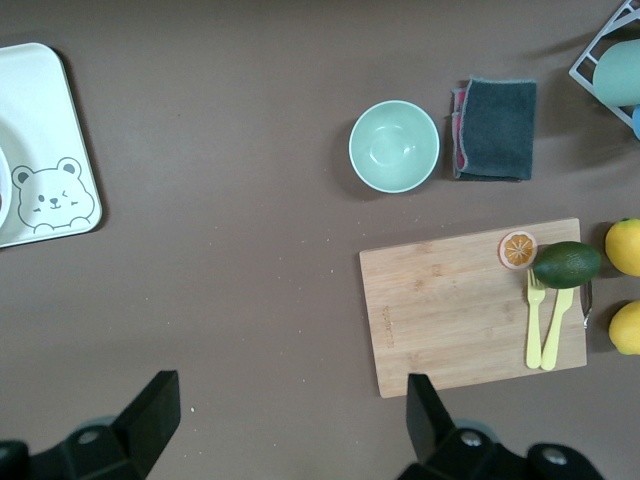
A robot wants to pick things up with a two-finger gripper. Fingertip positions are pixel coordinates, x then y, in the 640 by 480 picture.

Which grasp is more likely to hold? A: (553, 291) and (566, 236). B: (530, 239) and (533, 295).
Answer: A

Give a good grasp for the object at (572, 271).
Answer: [[560, 234], [565, 291]]

